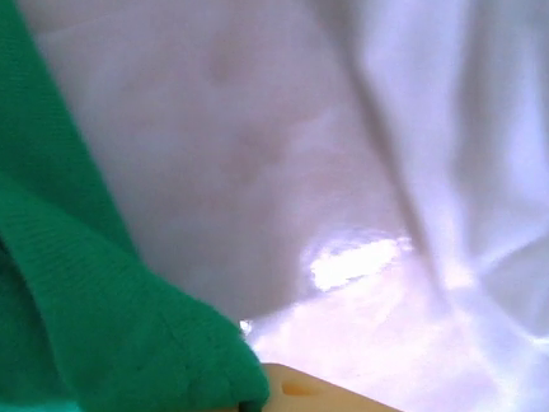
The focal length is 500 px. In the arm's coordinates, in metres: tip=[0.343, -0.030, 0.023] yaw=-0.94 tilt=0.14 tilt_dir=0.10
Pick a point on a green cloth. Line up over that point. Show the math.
Green cloth: at (4, 307)
Where the gripper would land: (246, 341)
Gap right in the picture ~ -0.043 m
Gap up in the picture ~ 0.018 m
Picture right, in the arm's axes = (cos(yaw), sin(yaw)) = (cos(-0.94), sin(-0.94)) = (0.590, -0.808)
Picture up, in the arm's axes = (-sin(yaw), cos(yaw)) = (0.808, 0.590)
Move = gap right * picture right + gap up * picture up = -0.043 * (0.590, -0.808) + 0.018 * (0.808, 0.590) = (-0.011, 0.045) m
Target = tip + move = (0.343, -0.030) + (-0.011, 0.045) = (0.332, 0.015) m
Distance to move = sqrt((-0.011)**2 + 0.045**2) = 0.046 m
Lined up before the move (within 0.02 m)? 0.046 >= 0.02, so no
